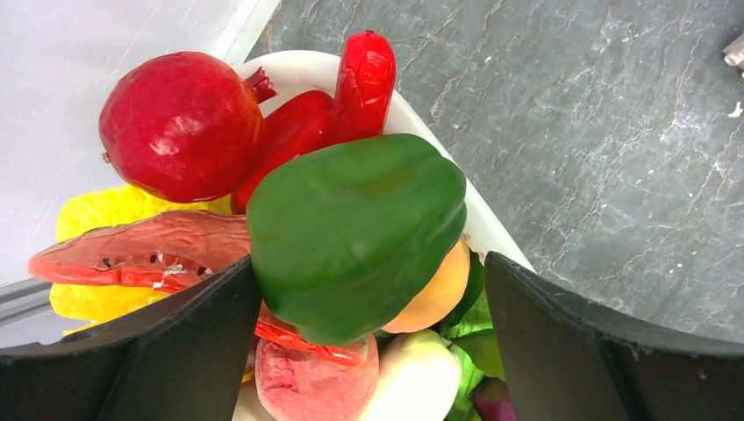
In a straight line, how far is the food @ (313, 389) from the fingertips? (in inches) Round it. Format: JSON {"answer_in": 3}
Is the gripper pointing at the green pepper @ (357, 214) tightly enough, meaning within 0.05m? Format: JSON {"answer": true}
